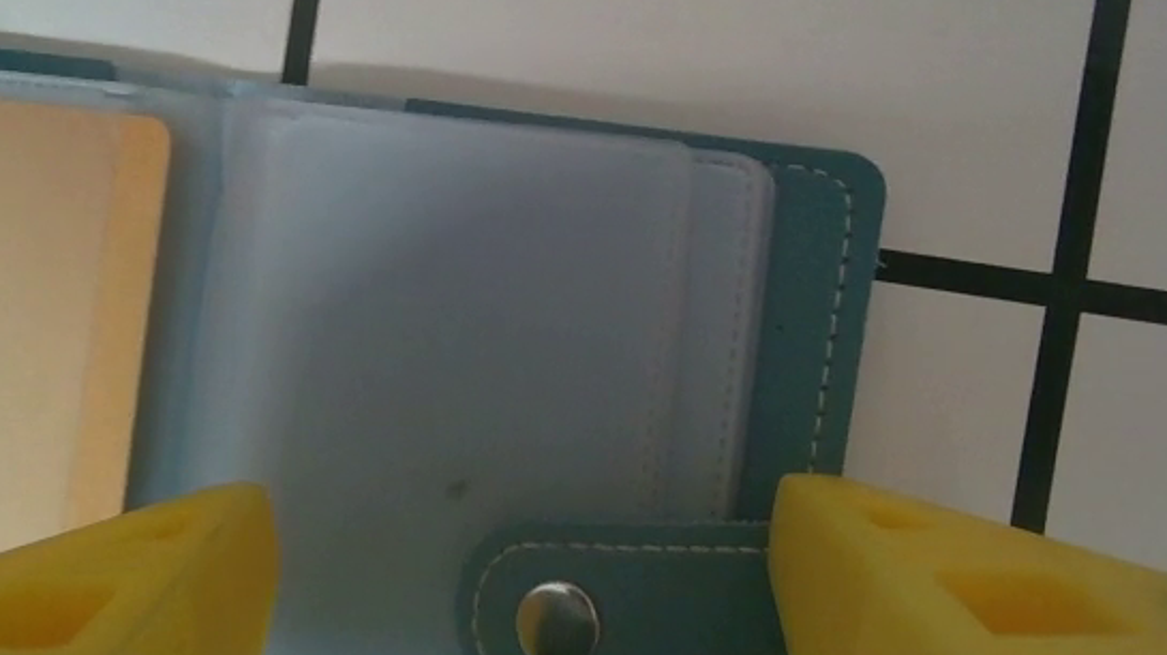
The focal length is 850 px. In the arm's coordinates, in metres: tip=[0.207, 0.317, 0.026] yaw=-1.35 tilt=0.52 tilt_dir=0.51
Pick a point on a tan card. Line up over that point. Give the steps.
Tan card: at (13, 332)
Where the gripper would land: (529, 510)
Offset right in the picture ~ -0.066 m
Offset up in the picture ~ 0.021 m
Picture right, in the arm's axes = (cos(yaw), sin(yaw)) = (cos(-1.35), sin(-1.35)) = (0.219, -0.976)
Picture up, in the arm's axes = (-sin(yaw), cos(yaw)) = (0.976, 0.219)
Move = offset right * picture right + offset up * picture up = -0.066 * (0.219, -0.976) + 0.021 * (0.976, 0.219) = (0.006, 0.069) m
New position = tip + move = (0.207, 0.317) + (0.006, 0.069) = (0.213, 0.386) m
Distance to move = sqrt(0.006**2 + 0.069**2) = 0.069 m
Lined up before the move (within 0.02 m)? 0.069 >= 0.02, so no
